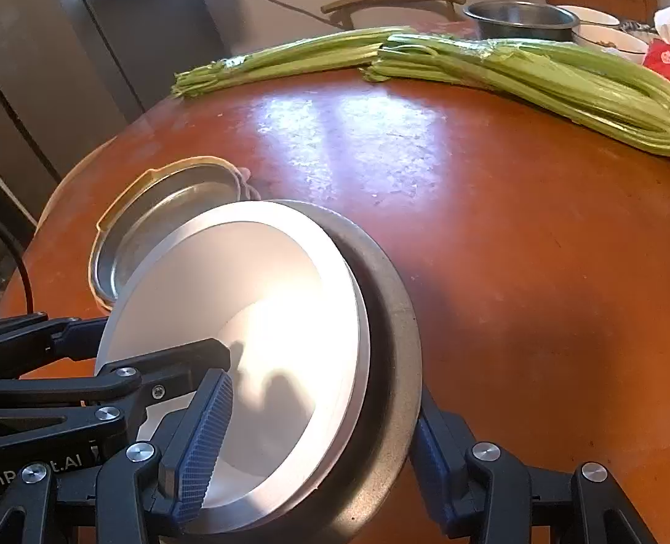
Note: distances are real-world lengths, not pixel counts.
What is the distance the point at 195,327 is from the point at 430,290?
14.2 centimetres

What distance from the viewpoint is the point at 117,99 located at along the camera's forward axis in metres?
0.796

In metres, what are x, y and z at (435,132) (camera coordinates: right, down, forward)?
(0.098, -0.134, 0.339)

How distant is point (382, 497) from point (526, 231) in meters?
0.217

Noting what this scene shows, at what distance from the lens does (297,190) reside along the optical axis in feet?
1.071

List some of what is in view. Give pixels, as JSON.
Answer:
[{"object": "tall grey fridge", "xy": [9, 42]}]

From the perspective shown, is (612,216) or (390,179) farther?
(390,179)

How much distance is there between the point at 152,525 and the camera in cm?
6.0

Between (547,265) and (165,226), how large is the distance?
0.964 feet

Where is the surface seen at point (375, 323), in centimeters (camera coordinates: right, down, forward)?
(1.2, 1.4, 10.7)

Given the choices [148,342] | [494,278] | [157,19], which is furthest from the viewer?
[157,19]

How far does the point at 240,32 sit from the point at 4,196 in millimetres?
1254

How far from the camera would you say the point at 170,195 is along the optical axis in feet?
1.031

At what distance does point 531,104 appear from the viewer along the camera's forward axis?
0.342 metres

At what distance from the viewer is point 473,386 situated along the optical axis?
18.7 cm

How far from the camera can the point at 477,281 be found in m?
0.227

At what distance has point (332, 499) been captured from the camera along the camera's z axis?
3.38 inches

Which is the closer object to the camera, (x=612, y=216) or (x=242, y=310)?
(x=242, y=310)
